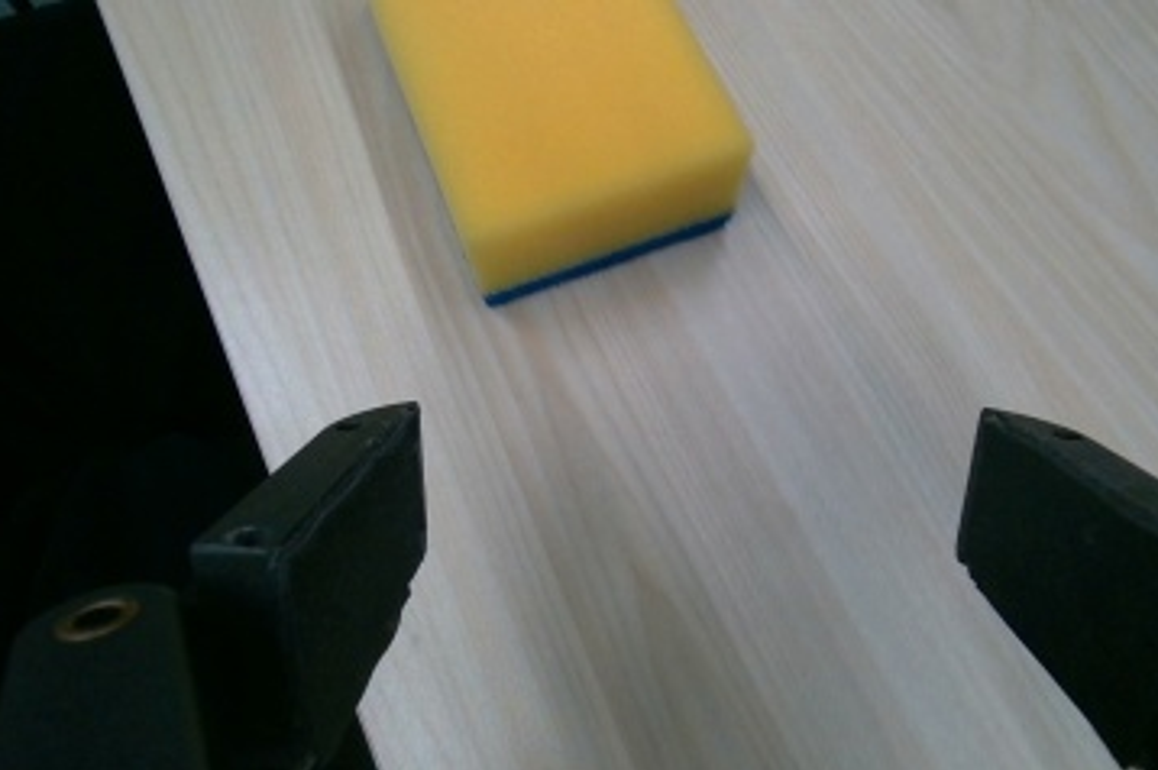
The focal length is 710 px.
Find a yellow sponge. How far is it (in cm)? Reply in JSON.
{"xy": [587, 143], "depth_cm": 15.5}
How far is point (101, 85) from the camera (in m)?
0.32
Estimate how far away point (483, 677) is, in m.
0.15
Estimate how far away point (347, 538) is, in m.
0.07
